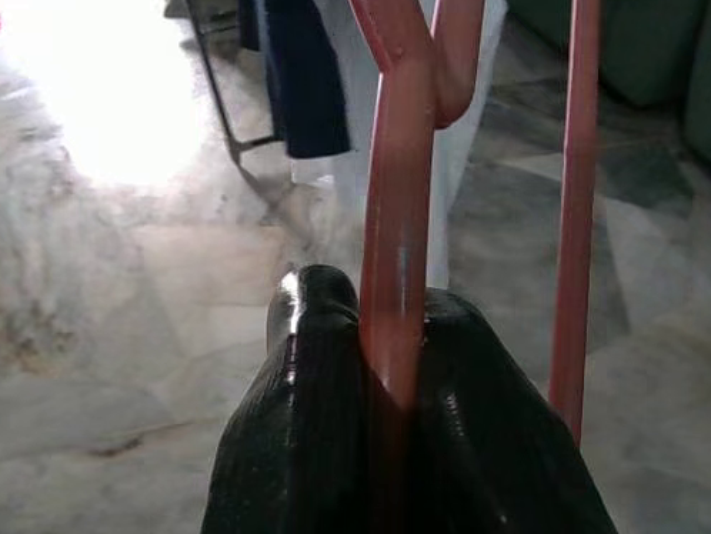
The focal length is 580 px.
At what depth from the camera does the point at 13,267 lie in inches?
43.18

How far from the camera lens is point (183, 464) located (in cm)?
80.6

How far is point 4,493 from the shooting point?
0.80m

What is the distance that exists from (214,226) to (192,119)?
41.2 centimetres

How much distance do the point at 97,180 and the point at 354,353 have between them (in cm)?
134.5

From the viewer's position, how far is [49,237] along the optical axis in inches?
45.18

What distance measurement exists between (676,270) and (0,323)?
1.16 m

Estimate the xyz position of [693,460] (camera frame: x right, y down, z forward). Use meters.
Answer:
(0.463, 0.266, 0.806)

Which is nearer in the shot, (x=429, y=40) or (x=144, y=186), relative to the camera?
(x=429, y=40)

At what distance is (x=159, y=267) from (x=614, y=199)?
2.796 ft

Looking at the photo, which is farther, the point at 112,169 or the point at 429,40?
the point at 112,169

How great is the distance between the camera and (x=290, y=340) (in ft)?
0.22

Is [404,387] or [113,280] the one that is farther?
[113,280]

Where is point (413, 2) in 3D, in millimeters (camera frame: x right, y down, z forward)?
(8, -37, 81)

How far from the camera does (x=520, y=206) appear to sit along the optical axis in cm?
108.5

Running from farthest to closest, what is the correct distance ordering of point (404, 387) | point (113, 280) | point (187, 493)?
point (113, 280) > point (187, 493) > point (404, 387)

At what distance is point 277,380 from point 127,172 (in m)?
1.33

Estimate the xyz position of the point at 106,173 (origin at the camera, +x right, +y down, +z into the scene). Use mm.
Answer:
(-564, -212, 1284)

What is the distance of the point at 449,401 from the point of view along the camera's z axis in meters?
0.06

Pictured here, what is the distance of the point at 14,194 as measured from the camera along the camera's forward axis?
126.3 cm

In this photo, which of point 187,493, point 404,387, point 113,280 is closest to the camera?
point 404,387

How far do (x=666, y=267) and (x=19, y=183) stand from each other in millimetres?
1337

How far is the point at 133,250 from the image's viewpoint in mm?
1098
